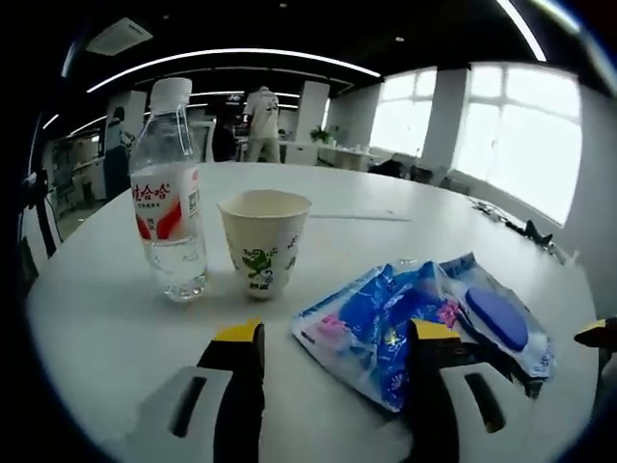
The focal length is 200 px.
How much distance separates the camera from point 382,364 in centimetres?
10.9

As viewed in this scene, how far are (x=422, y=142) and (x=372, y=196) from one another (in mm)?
3012

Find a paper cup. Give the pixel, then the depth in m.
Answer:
(264, 241), 0.138 m

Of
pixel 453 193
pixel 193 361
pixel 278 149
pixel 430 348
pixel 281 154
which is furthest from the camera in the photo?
pixel 281 154

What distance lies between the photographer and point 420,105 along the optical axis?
267.2cm

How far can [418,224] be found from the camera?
42.1 centimetres

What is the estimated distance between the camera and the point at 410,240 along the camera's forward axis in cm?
33.5

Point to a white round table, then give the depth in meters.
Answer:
(386, 207), 0.483 meters

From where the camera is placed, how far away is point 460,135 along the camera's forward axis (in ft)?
6.733

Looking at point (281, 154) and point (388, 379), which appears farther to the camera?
point (281, 154)

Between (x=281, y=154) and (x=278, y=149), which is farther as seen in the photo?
(x=281, y=154)

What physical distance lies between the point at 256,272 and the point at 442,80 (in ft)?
11.682

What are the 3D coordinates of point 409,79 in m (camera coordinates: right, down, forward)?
(1.515, -2.978, 2.757)

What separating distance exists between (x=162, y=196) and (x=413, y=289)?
20.5 cm

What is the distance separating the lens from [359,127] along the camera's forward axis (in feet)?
14.613

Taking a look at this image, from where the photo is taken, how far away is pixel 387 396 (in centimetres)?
9.1

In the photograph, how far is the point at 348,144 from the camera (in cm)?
496.6

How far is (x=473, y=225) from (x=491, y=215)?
391 millimetres

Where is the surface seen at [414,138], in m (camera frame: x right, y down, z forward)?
(1.448, -1.689, 2.956)

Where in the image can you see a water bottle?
[169,193]

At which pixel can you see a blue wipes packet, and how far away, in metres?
[386, 328], 0.132 metres
